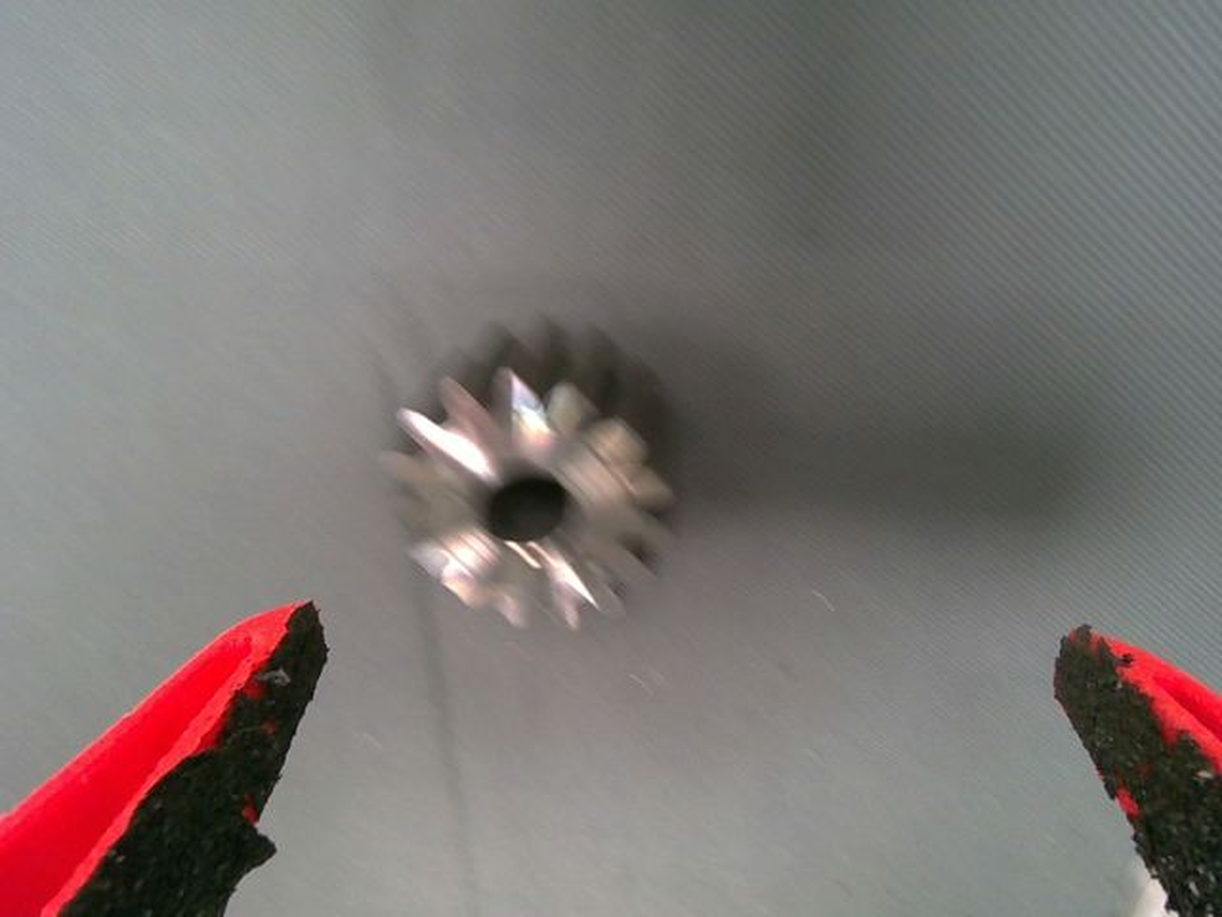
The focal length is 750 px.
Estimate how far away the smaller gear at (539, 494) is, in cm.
12.0
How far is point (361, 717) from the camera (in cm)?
17.4
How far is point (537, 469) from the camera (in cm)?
11.5
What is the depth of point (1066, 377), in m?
0.12
